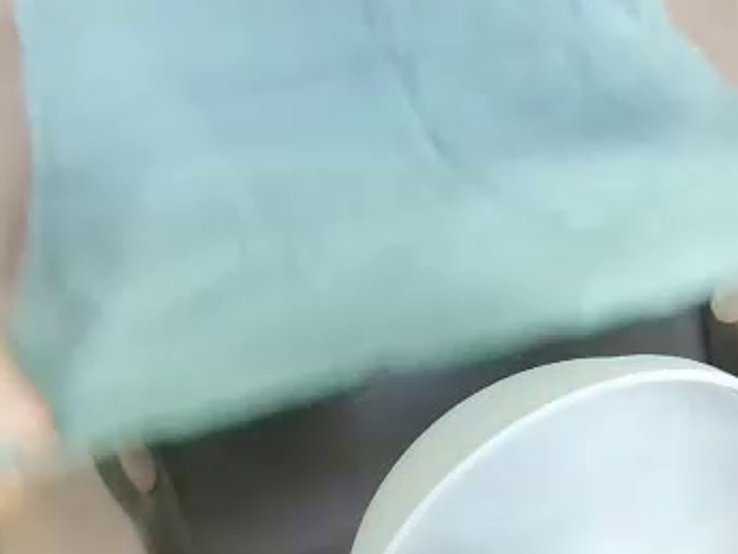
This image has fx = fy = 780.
**What's the camera depth reading for the point at <698, 61> in inches? Tell me briefly.**
Maybe 18.1 inches.

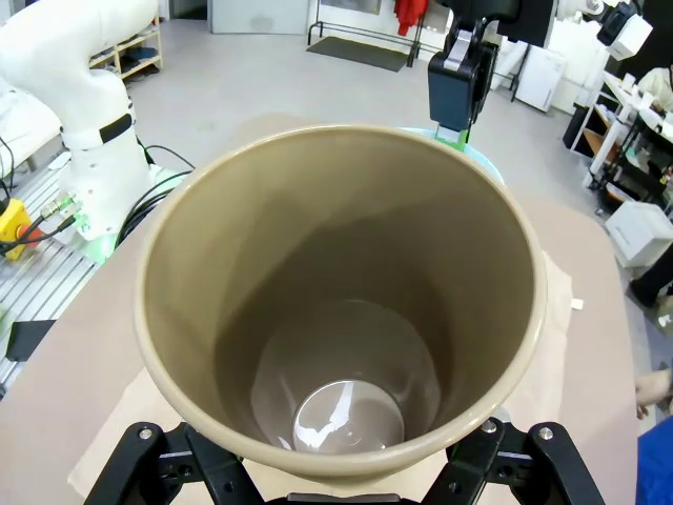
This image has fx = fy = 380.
**What's the camera depth reading for the point at <341, 357> in inches? Tell me briefly.**
Maybe 6.5 inches.

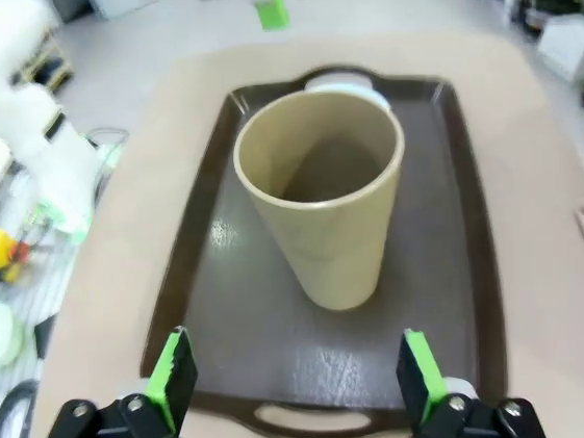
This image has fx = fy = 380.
**What's the camera depth reading for the point at <115, 19> in inches? Tell me briefly.**
Maybe 133.1 inches.

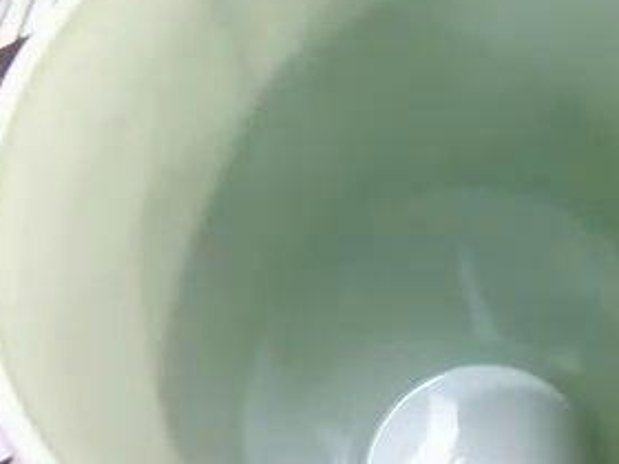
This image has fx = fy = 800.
**What's the camera depth reading for the point at <63, 140> in inches? Tell me briefly.**
Maybe 3.8 inches.

